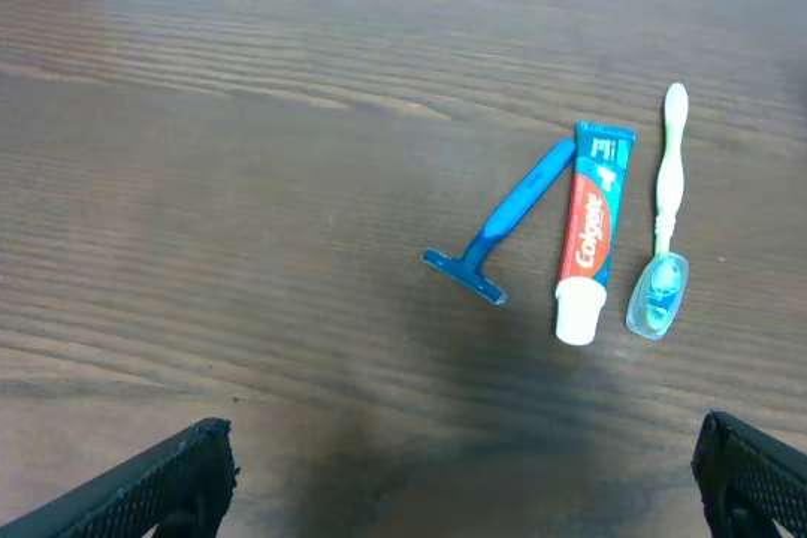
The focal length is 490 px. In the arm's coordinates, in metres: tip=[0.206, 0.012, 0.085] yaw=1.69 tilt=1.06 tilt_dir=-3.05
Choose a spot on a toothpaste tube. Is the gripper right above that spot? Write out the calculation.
Toothpaste tube: at (605, 142)
Going straight down, the gripper lands at: (437, 513)
Error right in the image ≈ 0.089 m
Error up in the image ≈ 0.186 m
Image right, in the arm's axes = (cos(yaw), sin(yaw)) = (cos(1.69), sin(1.69)) = (-0.119, 0.993)
Image up, in the arm's axes = (-sin(yaw), cos(yaw)) = (-0.993, -0.119)
Move = error right × image right + error up × image up = 0.089 × (-0.119, 0.993) + 0.186 × (-0.993, -0.119) = (-0.195, 0.066) m
Goal = tip + move = (0.206, 0.012) + (-0.195, 0.066) = (0.011, 0.078) m
Distance to move = √((-0.195)² + 0.066²) = 0.206 m
Lined up (within 0.02 m)? 0.206 ≥ 0.02, so no
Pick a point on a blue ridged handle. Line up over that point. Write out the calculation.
Blue ridged handle: at (508, 214)
Going straight down, the gripper lands at: (437, 513)
Error right in the image ≈ 0.030 m
Error up in the image ≈ 0.128 m
Image right, in the arm's axes = (cos(yaw), sin(yaw)) = (cos(1.69), sin(1.69)) = (-0.119, 0.993)
Image up, in the arm's axes = (-sin(yaw), cos(yaw)) = (-0.993, -0.119)
Move = error right × image right + error up × image up = 0.030 × (-0.119, 0.993) + 0.128 × (-0.993, -0.119) = (-0.131, 0.015) m
Goal = tip + move = (0.206, 0.012) + (-0.131, 0.015) = (0.075, 0.027) m
Distance to move = √((-0.131)² + 0.015²) = 0.132 m
Lined up to begin with (within 0.02 m)? 0.132 ≥ 0.02, so no
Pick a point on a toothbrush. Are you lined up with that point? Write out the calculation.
Toothbrush: at (676, 102)
Going straight down, the gripper lands at: (437, 513)
Error right in the image ≈ 0.141 m
Error up in the image ≈ 0.228 m
Image right, in the arm's axes = (cos(yaw), sin(yaw)) = (cos(1.69), sin(1.69)) = (-0.119, 0.993)
Image up, in the arm's axes = (-sin(yaw), cos(yaw)) = (-0.993, -0.119)
Move = error right × image right + error up × image up = 0.141 × (-0.119, 0.993) + 0.228 × (-0.993, -0.119) = (-0.243, 0.113) m
Goal = tip + move = (0.206, 0.012) + (-0.243, 0.113) = (-0.037, 0.125) m
Distance to move = √((-0.243)² + 0.113²) = 0.268 m
Lined up (within 0.02 m)? 0.268 ≥ 0.02, so no
